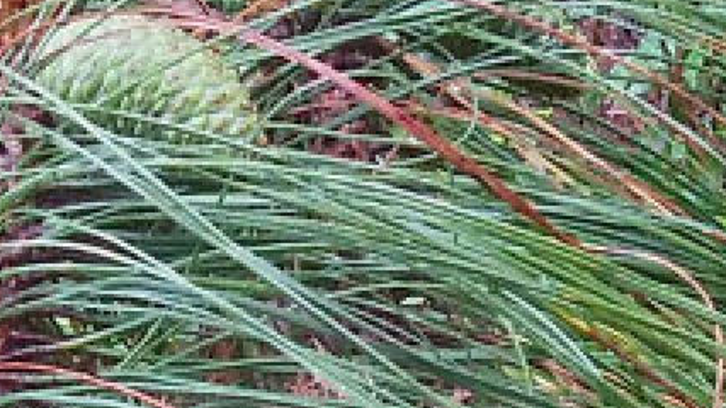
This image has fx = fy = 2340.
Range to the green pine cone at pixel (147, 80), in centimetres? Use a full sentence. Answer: The depth of the green pine cone at pixel (147, 80) is 52.7 cm.
